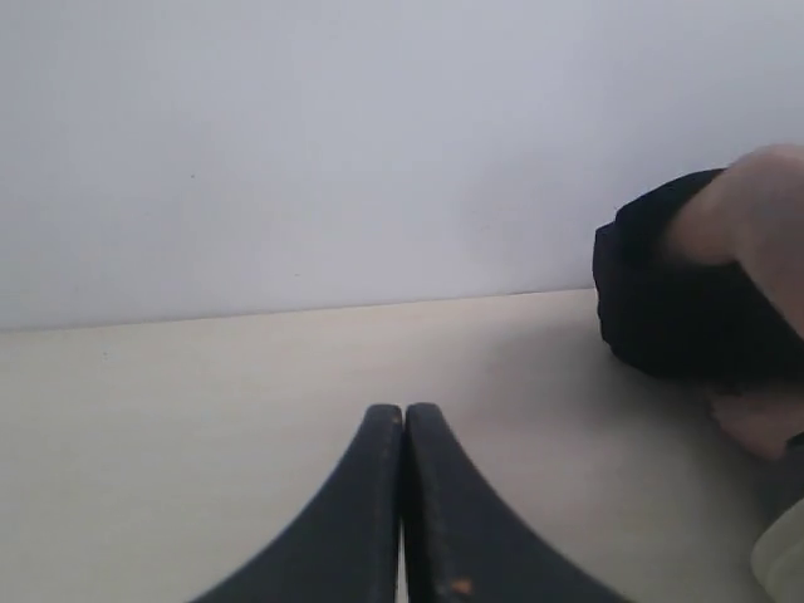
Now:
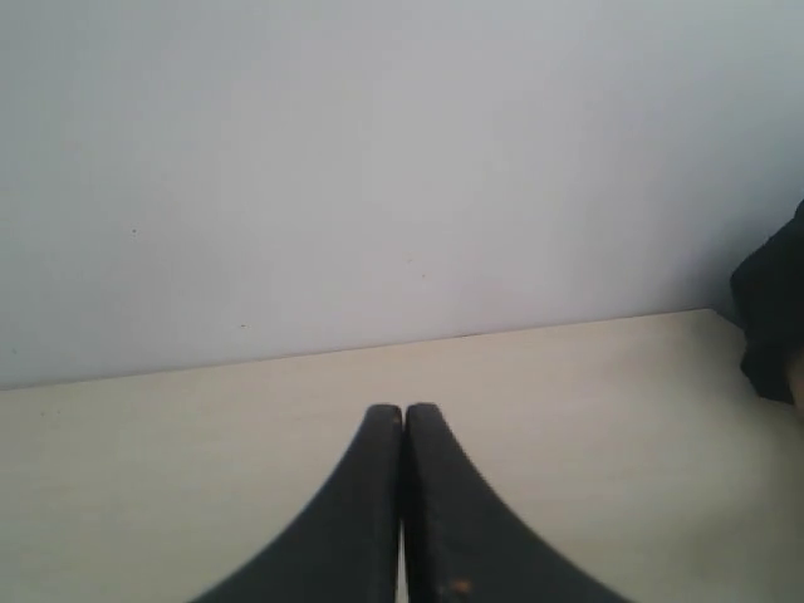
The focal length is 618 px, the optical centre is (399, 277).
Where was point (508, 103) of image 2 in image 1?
[580, 47]
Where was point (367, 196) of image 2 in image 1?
[425, 146]
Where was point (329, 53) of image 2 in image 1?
out of view
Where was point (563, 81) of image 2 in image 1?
[643, 22]
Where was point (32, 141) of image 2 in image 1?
[90, 83]
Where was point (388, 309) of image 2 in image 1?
[443, 263]
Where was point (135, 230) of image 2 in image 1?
[191, 176]
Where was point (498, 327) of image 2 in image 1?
[555, 285]
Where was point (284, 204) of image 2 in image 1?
[340, 152]
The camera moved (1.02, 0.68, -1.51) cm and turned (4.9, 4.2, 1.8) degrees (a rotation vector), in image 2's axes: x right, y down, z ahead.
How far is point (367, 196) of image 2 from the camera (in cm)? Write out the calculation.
Same point in image 1: (425, 146)
Lens distortion: small
With the camera's turn undone = (425, 146) rotated by (-4.9, -4.2, -1.8) degrees = (376, 200)
Disparity in x = 376 - 367 = 9 px, too small to triangulate
Depth ≈ 66.2 cm
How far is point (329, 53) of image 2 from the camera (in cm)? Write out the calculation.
Same point in image 1: out of view, so can't triangulate
Depth ≈ 60.8 cm
